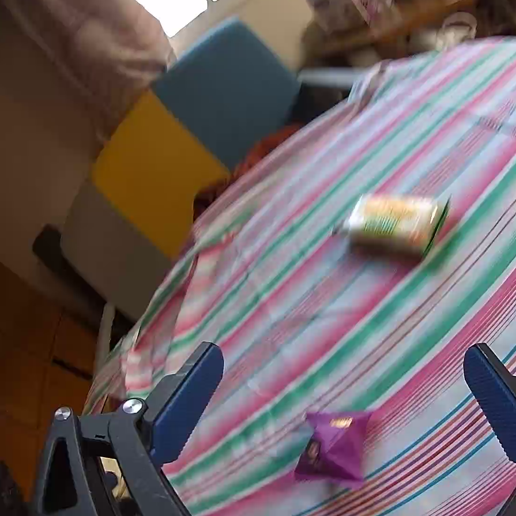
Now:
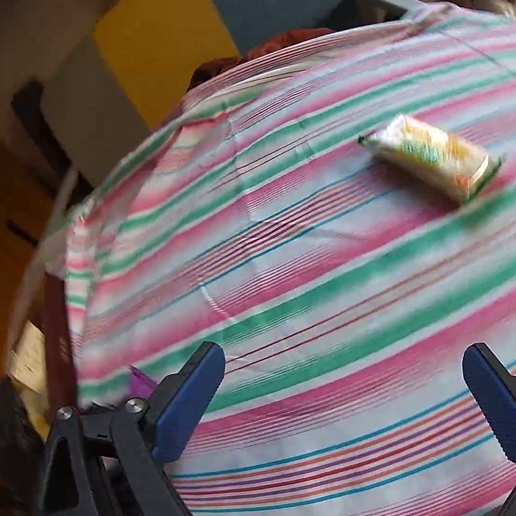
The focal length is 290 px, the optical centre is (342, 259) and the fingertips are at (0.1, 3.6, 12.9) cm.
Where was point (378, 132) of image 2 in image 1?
[346, 220]
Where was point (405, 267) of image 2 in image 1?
[392, 320]
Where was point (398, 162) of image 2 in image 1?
[366, 240]
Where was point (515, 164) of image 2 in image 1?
[462, 199]
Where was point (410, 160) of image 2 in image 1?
[373, 235]
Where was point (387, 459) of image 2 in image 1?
[414, 474]
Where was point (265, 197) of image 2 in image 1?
[278, 299]
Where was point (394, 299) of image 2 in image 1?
[389, 348]
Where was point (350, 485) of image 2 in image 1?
[390, 503]
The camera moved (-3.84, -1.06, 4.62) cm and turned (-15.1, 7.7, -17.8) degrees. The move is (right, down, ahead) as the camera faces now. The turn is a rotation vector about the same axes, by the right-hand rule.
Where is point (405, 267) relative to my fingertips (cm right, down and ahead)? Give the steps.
In image 1: (392, 320)
Lens distortion: small
With the camera's turn undone = (392, 320) rotated by (15.1, -7.7, 17.8) degrees = (344, 249)
Disparity in x = 344 - 405 = -61 px
Pixels from centre = 344 - 342 = 2 px
Depth = (focal length * move right - pixels from centre * move ahead) / disparity = (290 * (-3.84) - 2 * 4.62) / (-61) = (-1113.6 - 9.24) / (-61) = -1122.84 / (-61) = 18.4 cm
Right of the camera = (x - centre x) * depth / focal length = (405 - 342) * 18.4 / 290 = 4.0 cm
Down from the camera = (y - centre y) * depth / focal length = (267 - 259) * 18.4 / 290 = 0.5 cm
Offset = (right, down, depth) - fingertips = (4.0, 0.5, 18.4) - (0.1, 3.6, 12.9) = (3.9, -3.1, 5.5) cm
Is that point where the fingertips would close? no
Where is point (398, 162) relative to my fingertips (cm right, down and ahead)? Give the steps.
In image 1: (366, 240)
Lens distortion: small
With the camera's turn undone = (366, 240) rotated by (15.1, -7.7, 17.8) degrees = (345, 164)
Disparity in x = 345 - 398 = -53 px
Pixels from centre = 345 - 342 = 3 px
Depth = (focal length * move right - pixels from centre * move ahead) / disparity = (290 * (-3.84) - 3 * 4.62) / (-53) = (-1113.6 - 13.86) / (-53) = -1127.46 / (-53) = 21.3 cm
Right of the camera ~ 4.2 cm
Down from the camera ~ -7.5 cm
Offset = (right, down, depth) - fingertips = (4.2, -7.5, 21.3) - (0.1, 3.6, 12.9) = (4.1, -11.1, 8.4) cm
Is that point where the fingertips would close? no
